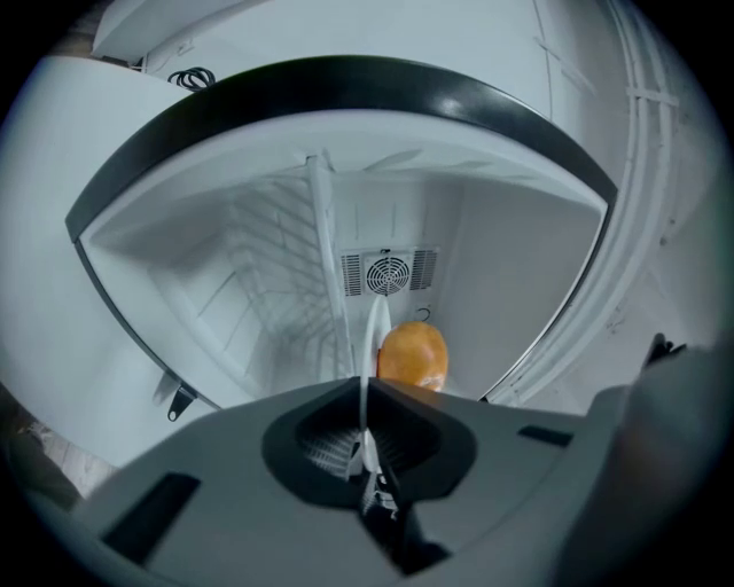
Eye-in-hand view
In camera coordinates, the spot at (212, 299) has a depth of 18.1 cm.
In this image, the depth of the round fan grille seen at (388, 272) is roughly 31.1 cm.
The z-distance from the camera to the spot at (294, 325) is 37.0 cm.
Measured from the camera, the closer of the food seen at (412, 355) and the spot at (405, 306) is the food seen at (412, 355).
The camera is separated from the spot at (374, 187) by 22.9 cm.
The estimated depth of the spot at (353, 222) from the camera is 26.1 cm.
From the viewpoint of this photo, the spot at (489, 164) is 6.9 cm away.
